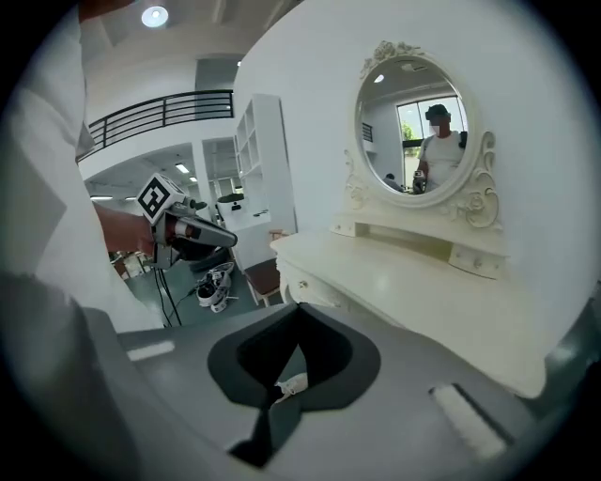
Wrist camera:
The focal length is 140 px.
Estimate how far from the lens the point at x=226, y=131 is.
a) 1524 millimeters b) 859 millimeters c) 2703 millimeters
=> c)
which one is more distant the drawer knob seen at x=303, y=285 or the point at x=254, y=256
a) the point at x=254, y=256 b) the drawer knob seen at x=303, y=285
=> a)
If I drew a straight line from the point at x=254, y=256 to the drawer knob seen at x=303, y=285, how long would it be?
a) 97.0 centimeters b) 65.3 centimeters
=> a)
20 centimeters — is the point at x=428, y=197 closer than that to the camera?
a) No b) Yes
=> a)
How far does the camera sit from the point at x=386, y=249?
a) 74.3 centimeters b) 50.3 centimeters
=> b)
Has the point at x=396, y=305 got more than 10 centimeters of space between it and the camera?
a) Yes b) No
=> a)
